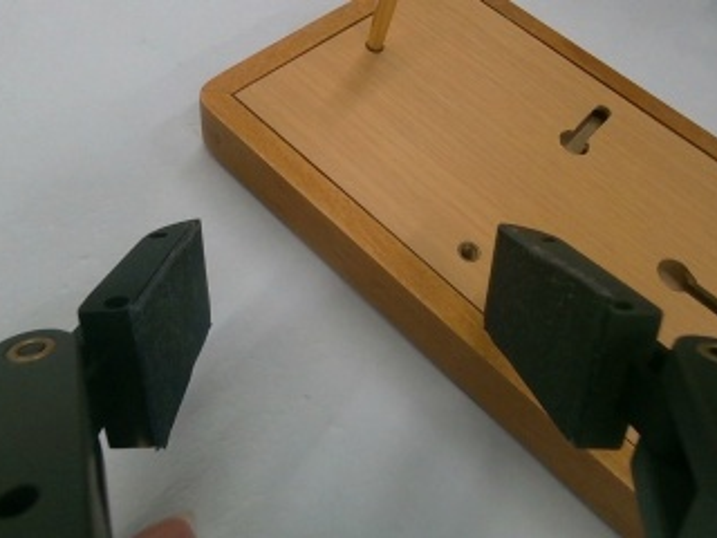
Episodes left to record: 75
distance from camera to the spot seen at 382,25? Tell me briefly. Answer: 0.149 m.
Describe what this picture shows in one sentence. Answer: Two dark gripper fingers are open above a pale surface, with a rounded-corner wooden board that has holes, slots and an upright peg beneath and beside them.
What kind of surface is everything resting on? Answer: A plain whitish-grey surface
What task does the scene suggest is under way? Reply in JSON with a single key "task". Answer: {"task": "handling or assembling a wooden board with holes and a peg"}
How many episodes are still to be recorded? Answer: 75 episodes
